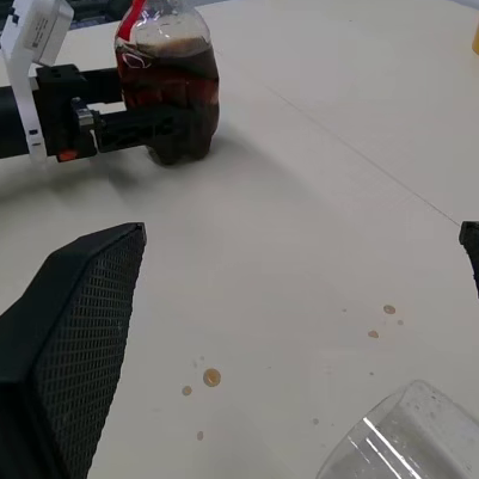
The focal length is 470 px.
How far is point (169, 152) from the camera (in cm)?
35.7
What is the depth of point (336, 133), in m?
0.405
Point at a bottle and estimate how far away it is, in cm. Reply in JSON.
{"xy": [164, 51], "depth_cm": 32.2}
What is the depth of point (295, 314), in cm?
25.7
